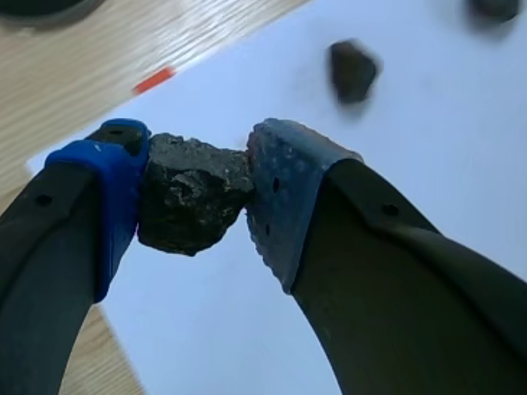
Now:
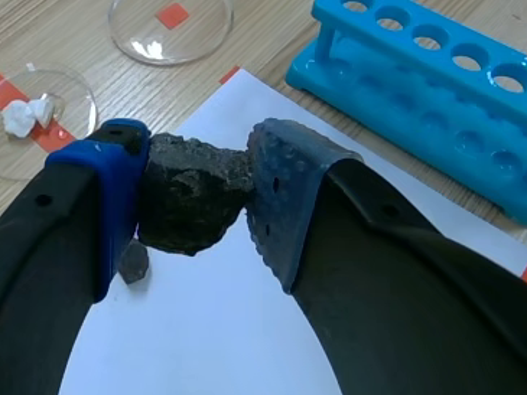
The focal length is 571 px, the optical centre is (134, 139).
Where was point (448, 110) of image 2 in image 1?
out of view
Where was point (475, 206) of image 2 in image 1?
out of view
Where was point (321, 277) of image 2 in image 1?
on the gripper
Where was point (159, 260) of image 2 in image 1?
[385, 86]
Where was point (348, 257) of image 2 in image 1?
on the gripper
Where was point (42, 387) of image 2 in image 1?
on the gripper
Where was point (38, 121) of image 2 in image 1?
out of view
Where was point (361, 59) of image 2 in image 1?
out of view
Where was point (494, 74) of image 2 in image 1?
out of view
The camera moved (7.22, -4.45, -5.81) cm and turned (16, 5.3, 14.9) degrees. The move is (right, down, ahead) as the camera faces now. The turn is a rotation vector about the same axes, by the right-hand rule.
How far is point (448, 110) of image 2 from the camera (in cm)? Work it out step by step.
Match in image 1: out of view, so can't triangulate
Depth ≈ 32.6 cm
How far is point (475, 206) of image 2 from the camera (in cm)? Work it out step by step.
Match in image 1: out of view, so can't triangulate
Depth ≈ 31.2 cm
